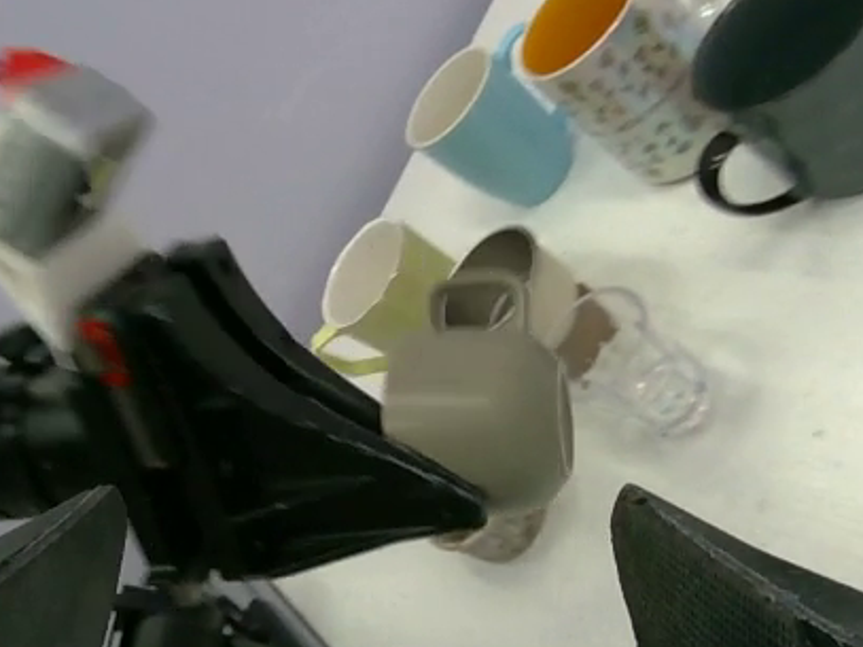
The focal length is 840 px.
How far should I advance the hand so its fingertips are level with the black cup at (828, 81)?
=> Roughly 24.8 cm
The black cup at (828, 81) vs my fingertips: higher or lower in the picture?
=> Higher
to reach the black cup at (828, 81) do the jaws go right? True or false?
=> True
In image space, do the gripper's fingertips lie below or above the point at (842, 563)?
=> Above
